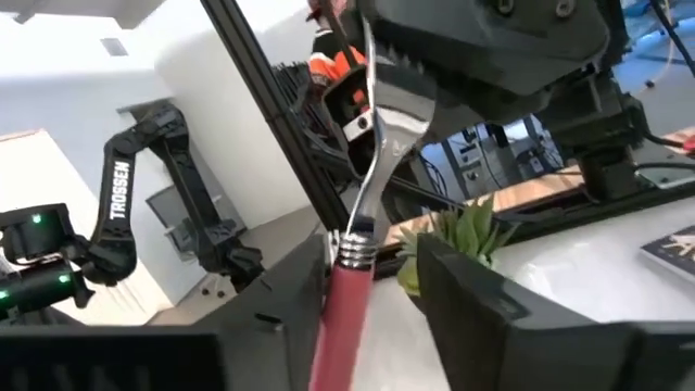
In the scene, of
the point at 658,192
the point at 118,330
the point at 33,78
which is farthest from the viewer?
the point at 33,78

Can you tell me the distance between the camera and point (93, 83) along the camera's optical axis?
11.527ft

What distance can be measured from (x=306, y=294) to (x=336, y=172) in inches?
18.73

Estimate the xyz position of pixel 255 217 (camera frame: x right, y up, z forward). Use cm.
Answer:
(-114.5, -26.9, 447.4)

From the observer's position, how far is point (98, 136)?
11.241 ft

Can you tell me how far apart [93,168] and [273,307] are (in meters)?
4.06

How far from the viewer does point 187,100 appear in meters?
4.05

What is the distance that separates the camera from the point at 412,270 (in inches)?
15.95

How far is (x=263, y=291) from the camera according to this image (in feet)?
0.23

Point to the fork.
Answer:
(368, 174)

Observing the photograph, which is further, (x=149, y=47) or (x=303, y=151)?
(x=149, y=47)

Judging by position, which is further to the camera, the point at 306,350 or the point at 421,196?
the point at 421,196

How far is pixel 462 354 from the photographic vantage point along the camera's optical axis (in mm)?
75

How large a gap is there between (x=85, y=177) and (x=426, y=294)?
13.132 feet

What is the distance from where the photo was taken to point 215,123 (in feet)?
13.37

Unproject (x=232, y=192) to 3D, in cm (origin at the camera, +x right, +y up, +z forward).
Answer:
(-141.3, 4.6, 440.4)

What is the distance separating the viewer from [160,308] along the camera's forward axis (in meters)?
3.56

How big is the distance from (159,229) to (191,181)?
3.46 metres
